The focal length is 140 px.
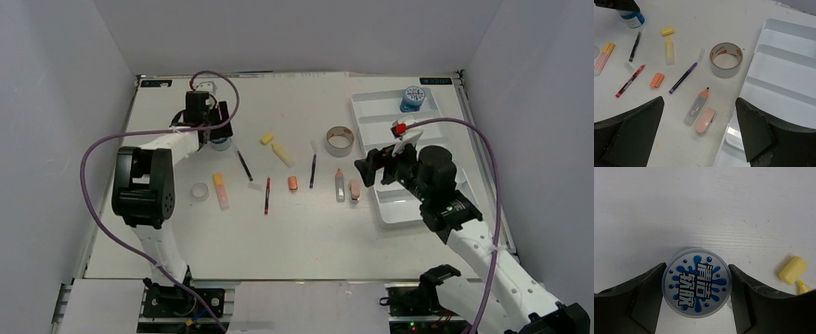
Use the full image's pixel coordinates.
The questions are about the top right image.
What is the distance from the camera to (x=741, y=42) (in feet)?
1.34

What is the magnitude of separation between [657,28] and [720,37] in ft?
0.72

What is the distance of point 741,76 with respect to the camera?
0.37m

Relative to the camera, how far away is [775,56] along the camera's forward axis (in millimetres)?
374

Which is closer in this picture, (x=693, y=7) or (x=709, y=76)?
(x=709, y=76)

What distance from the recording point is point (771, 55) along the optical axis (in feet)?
1.24

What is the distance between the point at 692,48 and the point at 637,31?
217 mm

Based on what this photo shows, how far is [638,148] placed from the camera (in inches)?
3.80

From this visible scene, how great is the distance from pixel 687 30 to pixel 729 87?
0.24 metres

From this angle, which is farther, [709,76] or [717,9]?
[717,9]

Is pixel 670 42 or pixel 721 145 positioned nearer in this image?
pixel 721 145

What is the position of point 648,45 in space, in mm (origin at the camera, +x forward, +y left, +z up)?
(438, 184, 130)

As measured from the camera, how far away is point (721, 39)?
0.42 metres

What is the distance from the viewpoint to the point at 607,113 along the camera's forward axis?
35.8 cm

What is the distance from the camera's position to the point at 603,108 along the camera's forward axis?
366 millimetres

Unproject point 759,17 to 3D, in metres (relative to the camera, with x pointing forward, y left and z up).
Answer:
(0.442, -0.179, 0.223)

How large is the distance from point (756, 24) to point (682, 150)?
0.42 meters
